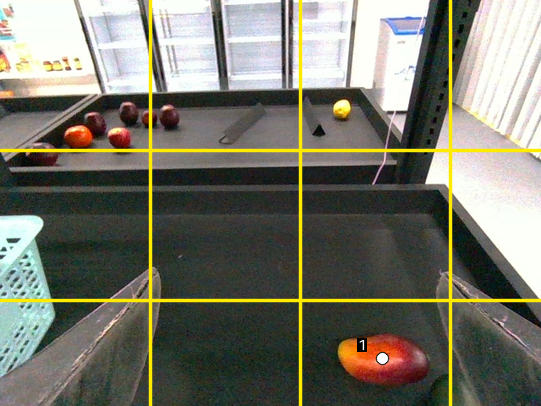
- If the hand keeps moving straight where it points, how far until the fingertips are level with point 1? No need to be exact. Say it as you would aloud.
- Twenty-two centimetres
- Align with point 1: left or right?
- Right
